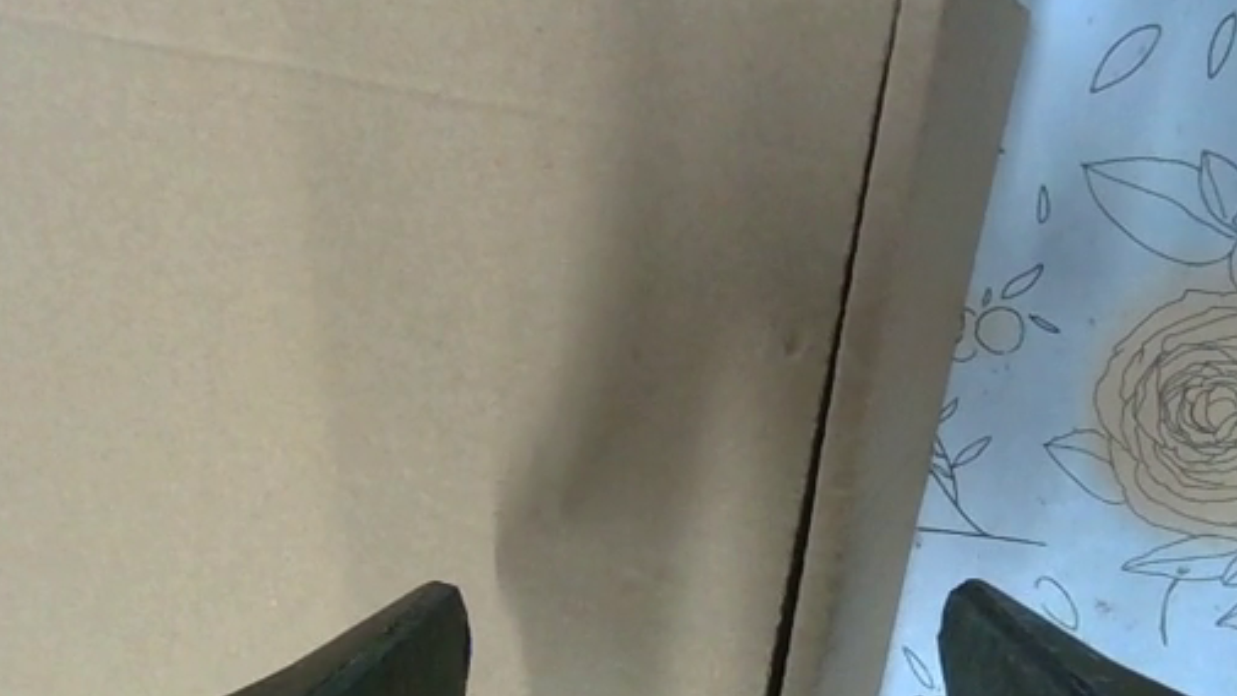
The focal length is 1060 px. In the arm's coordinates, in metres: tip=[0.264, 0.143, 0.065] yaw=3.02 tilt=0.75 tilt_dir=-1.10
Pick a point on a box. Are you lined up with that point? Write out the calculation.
Box: at (349, 234)
Spot straight below the gripper: (702, 602)
Error right in the picture: about -0.049 m
Error up in the picture: about 0.050 m
Picture right, in the arm's axes = (cos(yaw), sin(yaw)) = (cos(3.02), sin(3.02)) = (-0.993, 0.121)
Picture up, in the arm's axes = (-sin(yaw), cos(yaw)) = (-0.121, -0.993)
Move = error right * picture right + error up * picture up = -0.049 * (-0.993, 0.121) + 0.050 * (-0.121, -0.993) = (0.043, -0.056) m
Goal = tip + move = (0.264, 0.143) + (0.043, -0.056) = (0.307, 0.087) m
Distance to move = sqrt(0.043^2 + (-0.056)^2) = 0.071 m
Lined up (within 0.02 m)? 0.071 >= 0.02, so no
